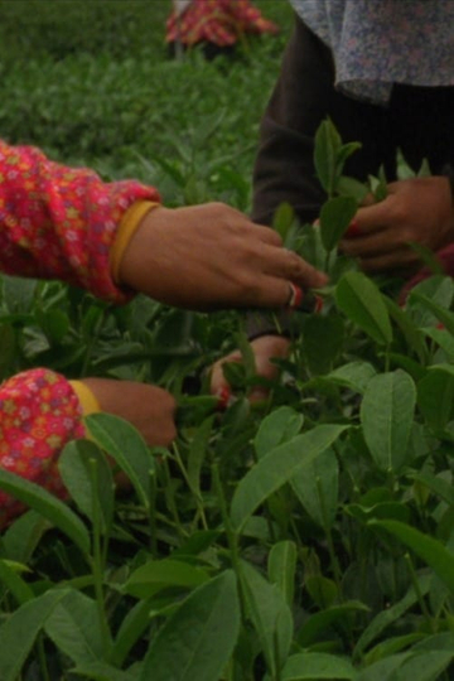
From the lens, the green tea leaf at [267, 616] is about 1.69 m away.
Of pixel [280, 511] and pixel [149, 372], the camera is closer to pixel [280, 511].
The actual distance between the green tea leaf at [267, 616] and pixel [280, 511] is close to 0.22 m.
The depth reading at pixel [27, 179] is 2.31 m.
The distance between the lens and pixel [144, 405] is 2.15 m.
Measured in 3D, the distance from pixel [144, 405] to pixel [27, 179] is 0.26 m.
